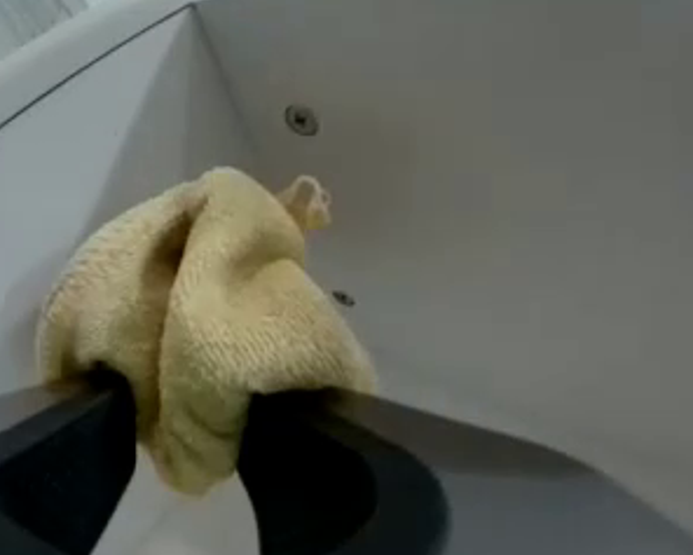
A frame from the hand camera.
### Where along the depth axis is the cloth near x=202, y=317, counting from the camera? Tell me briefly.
7.2 centimeters or so.

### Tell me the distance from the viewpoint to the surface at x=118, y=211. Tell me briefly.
The surface at x=118, y=211 sits about 10.2 centimeters away.

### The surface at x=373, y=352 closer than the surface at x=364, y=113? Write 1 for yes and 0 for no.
0

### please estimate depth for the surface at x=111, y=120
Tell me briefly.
8.7 centimeters, roughly.

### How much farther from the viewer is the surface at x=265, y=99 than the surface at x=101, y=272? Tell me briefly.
The gap is 5.1 centimeters.

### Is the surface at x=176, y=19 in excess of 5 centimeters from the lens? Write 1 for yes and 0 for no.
1

